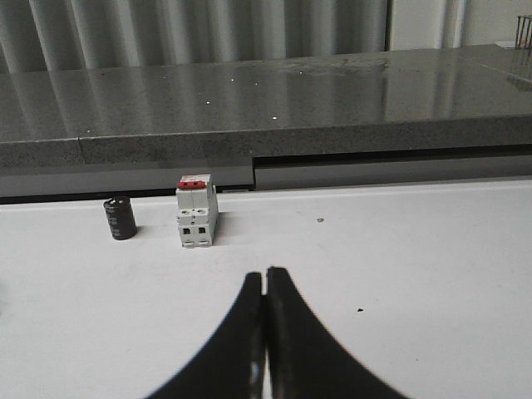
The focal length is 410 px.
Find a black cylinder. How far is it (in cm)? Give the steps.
Location: (119, 211)
Edges: (115, 197), (125, 238)
Apparent size = √((125 - 115)² + (238 - 197)²) = 42 px
True size ≈ 5.1 cm
Depth = focal length × true size / apparent size = 410 × 5.1 / 42 = 49.8 cm
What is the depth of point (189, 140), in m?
0.541
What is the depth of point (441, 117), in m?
0.529
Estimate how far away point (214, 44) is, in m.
1.078
